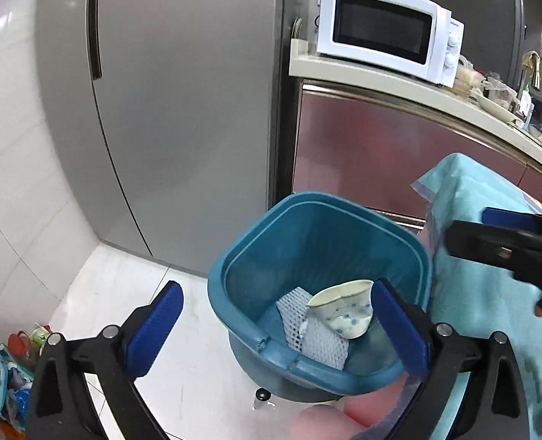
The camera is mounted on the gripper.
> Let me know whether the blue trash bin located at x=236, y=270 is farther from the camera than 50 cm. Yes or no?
no
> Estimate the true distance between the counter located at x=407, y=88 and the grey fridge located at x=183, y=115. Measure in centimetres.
Roughly 53.2 cm in a straight line.
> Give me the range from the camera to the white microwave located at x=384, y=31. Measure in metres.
Looks like 0.424 m.
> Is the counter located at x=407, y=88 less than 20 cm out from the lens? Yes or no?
no
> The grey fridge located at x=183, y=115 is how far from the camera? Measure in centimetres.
52.0 cm.
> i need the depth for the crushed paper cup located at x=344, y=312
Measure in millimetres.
It's 314 mm away.
